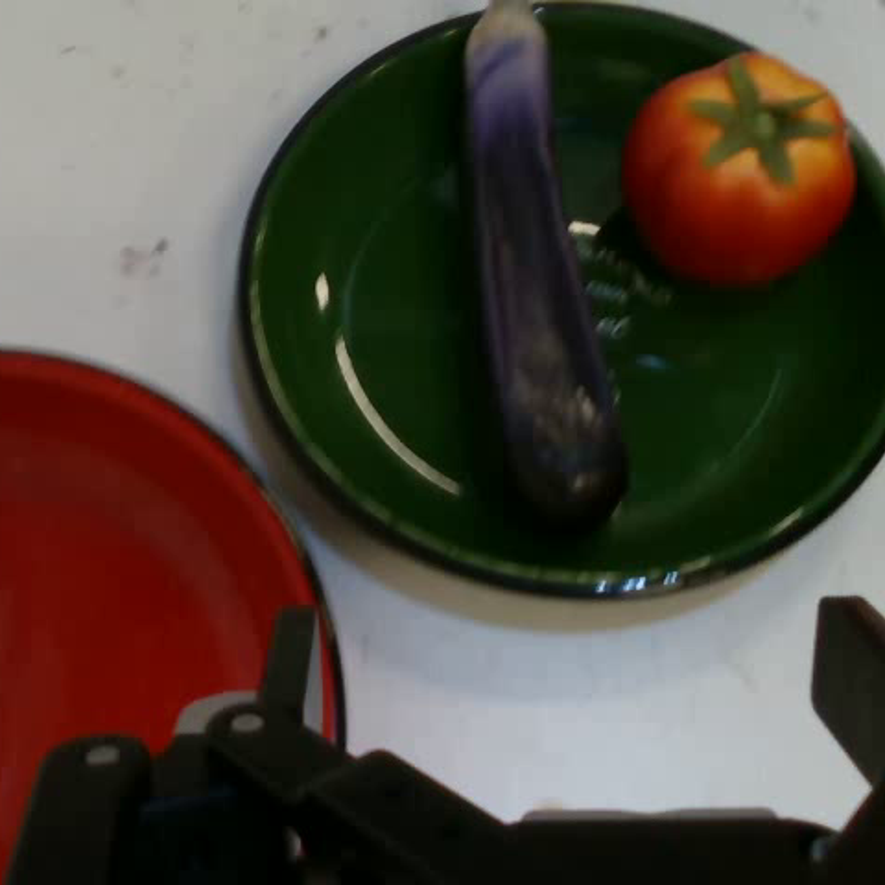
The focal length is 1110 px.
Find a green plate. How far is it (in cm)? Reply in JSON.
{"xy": [764, 401], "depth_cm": 38.3}
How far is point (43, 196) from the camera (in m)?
0.434
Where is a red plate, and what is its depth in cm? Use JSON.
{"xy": [91, 576], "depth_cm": 36.2}
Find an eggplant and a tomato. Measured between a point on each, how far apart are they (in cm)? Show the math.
Eggplant: at (554, 397), depth ≈ 33.7 cm
Tomato: at (738, 170), depth ≈ 35.1 cm
Difference across the image ≈ 9.3 cm
Depth difference = 35.1 − 33.7 = 1.4 cm
Straight-line distance = √(difference across the image² + depth difference²) = √(9.3² + 1.4²) = 9.4 cm
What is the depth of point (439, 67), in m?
0.421
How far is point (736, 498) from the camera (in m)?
0.357
